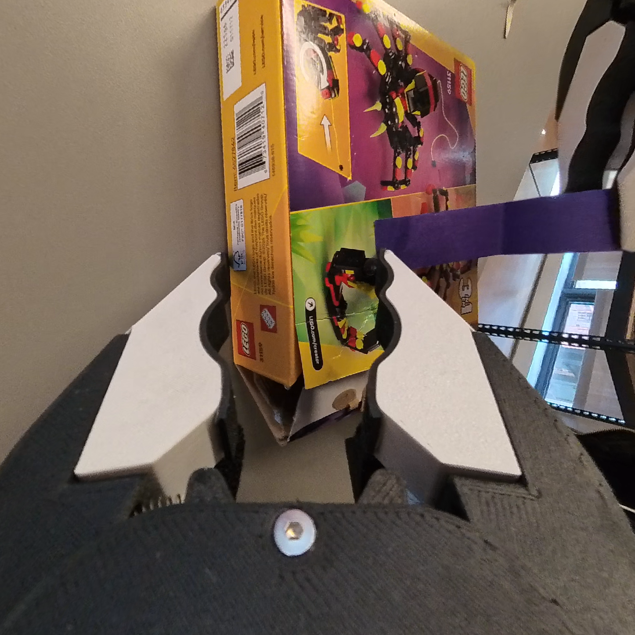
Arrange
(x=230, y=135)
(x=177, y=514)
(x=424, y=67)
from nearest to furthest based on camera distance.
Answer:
1. (x=177, y=514)
2. (x=230, y=135)
3. (x=424, y=67)

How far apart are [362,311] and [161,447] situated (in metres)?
0.10

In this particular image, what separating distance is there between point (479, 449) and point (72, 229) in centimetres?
13.3

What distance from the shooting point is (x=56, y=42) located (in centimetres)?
10.5

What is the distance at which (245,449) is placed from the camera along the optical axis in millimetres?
170

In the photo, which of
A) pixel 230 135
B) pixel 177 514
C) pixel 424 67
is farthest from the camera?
pixel 424 67

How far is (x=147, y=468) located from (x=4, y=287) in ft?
0.28

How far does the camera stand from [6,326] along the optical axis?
107mm

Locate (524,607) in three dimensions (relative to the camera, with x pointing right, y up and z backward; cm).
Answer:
(2.5, -3.5, -4.8)

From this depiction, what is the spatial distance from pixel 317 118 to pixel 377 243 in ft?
0.18

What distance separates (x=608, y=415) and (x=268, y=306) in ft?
6.85

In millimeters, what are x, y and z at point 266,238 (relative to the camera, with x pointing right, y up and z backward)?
(-19, 30, -129)

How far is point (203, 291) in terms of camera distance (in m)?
0.11

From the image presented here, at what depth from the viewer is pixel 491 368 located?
84 millimetres

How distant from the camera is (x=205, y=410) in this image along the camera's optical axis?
0.07m

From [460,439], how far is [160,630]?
0.175 ft

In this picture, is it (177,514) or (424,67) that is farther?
(424,67)

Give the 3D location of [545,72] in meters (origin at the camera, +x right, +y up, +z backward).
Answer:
(0.256, 0.278, -0.383)

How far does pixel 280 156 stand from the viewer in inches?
4.64

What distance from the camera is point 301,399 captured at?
5.55 inches

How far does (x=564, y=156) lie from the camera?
0.16 meters
